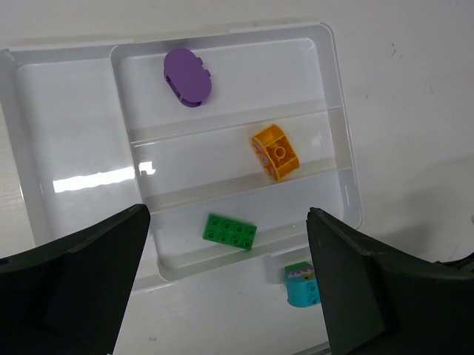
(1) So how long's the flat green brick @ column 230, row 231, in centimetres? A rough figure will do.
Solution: 6 centimetres
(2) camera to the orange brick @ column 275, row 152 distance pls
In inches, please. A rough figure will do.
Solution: 14 inches
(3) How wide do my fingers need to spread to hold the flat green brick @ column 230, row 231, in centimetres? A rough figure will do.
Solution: 3 centimetres
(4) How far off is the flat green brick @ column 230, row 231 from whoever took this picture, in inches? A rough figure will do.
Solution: 14 inches
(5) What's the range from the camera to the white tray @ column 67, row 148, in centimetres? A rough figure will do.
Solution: 33 centimetres
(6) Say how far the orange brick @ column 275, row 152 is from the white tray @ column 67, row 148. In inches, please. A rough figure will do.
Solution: 9 inches
